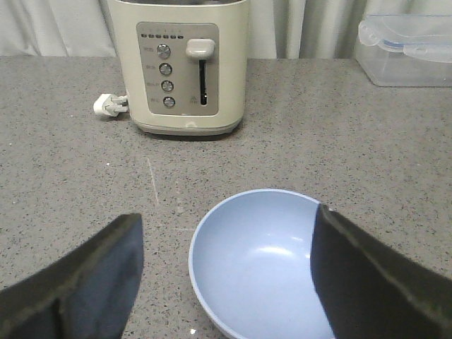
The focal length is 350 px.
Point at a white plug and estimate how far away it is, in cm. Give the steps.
Location: (109, 105)
Opposite edges: (109, 116), (112, 94)
Span in the image = sqrt((112 - 109)**2 + (116 - 94)**2) = 22 px
Physical span ~ 3.0 cm
Depth = focal length * physical span / span in the image = 350 * 3.0 / 22 = 47.7 cm
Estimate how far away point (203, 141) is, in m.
0.452
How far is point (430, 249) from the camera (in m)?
0.331
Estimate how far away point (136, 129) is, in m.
0.470
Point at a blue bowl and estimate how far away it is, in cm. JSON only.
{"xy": [250, 248], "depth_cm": 31.3}
